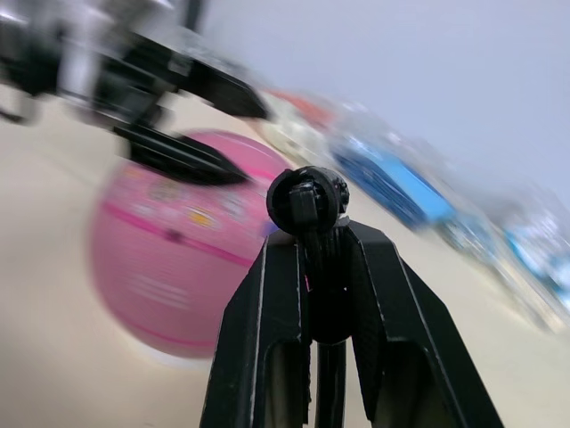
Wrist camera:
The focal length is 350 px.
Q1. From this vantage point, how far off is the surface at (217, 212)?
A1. 20.7 cm

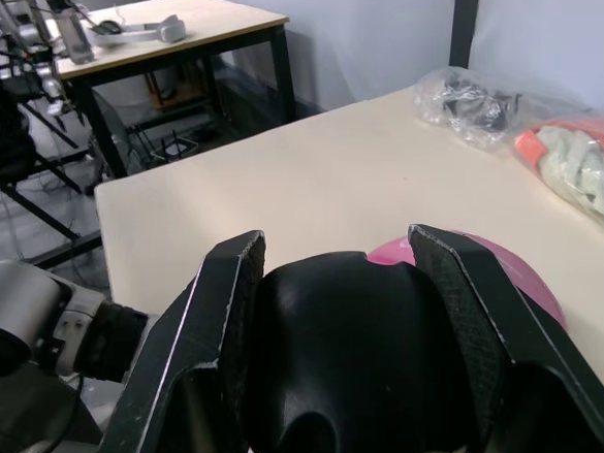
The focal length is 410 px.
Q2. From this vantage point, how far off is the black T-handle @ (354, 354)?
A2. 6.8 cm

